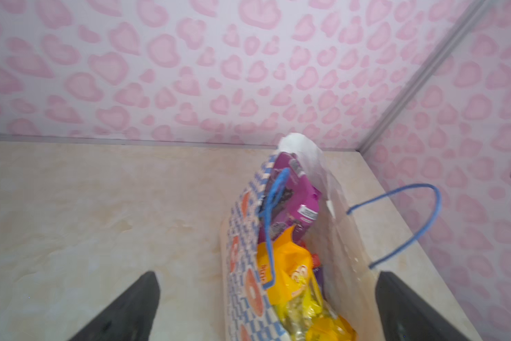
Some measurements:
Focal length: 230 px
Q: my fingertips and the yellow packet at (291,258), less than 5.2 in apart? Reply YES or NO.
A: NO
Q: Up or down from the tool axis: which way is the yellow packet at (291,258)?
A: down
